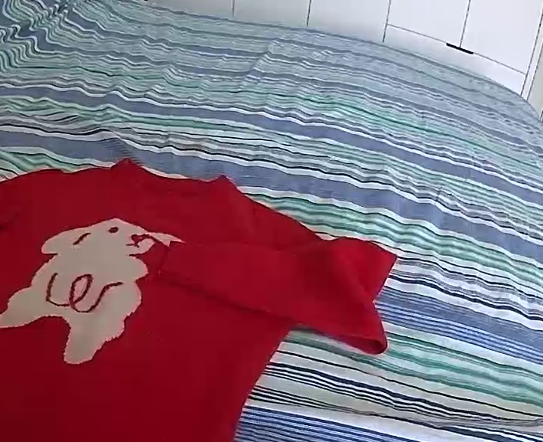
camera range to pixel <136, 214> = 530 millimeters.
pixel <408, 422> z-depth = 339 millimeters.
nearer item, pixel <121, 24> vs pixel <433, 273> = Pixel <433, 273>.
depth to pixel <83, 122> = 727 millimeters.
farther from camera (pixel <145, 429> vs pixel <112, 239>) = Pixel <112, 239>.
